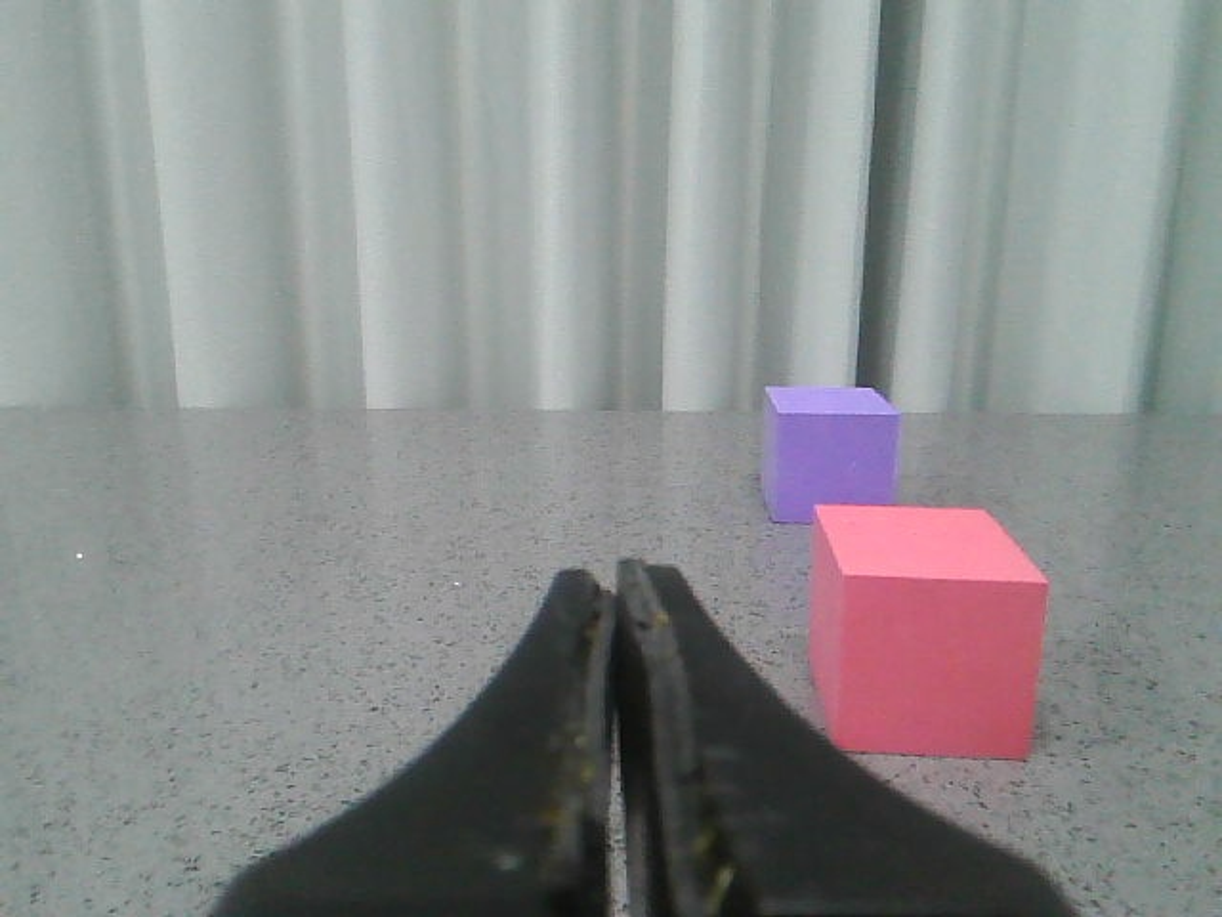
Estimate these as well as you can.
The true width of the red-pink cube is 7 centimetres.
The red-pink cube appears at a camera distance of 28 centimetres.
